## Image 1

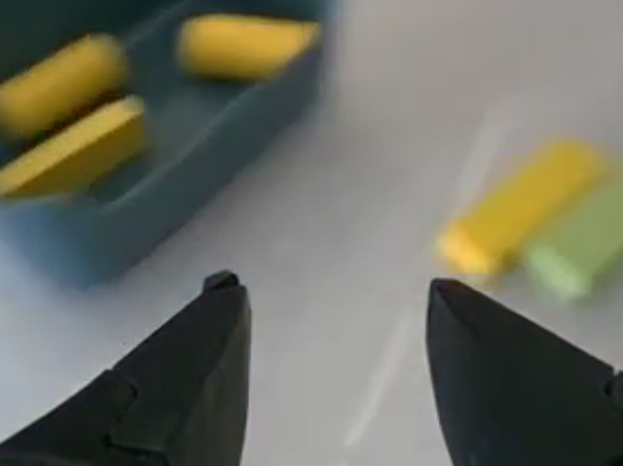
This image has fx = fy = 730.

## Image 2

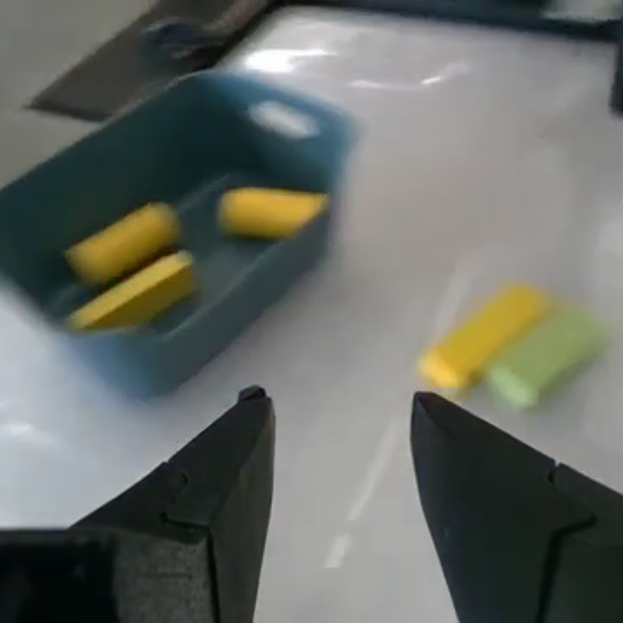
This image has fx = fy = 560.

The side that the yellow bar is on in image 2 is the right.
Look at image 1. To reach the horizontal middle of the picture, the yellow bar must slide left.
